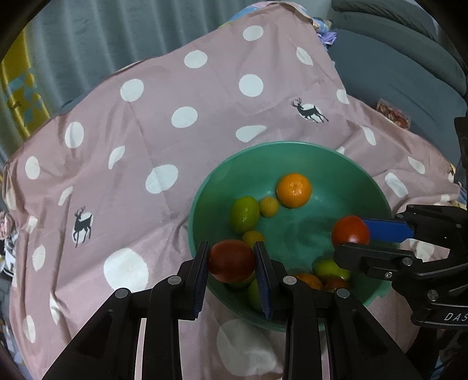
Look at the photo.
I need the width of the green lemon-shaped fruit at column 244, row 217. Report lengths in centimetres. No need to be exact. Format: JSON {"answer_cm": 4}
Is it the green bowl at column 296, row 234 or the dark red tomato at column 231, row 260 that's farther from the camera? Format: JSON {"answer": "green bowl"}
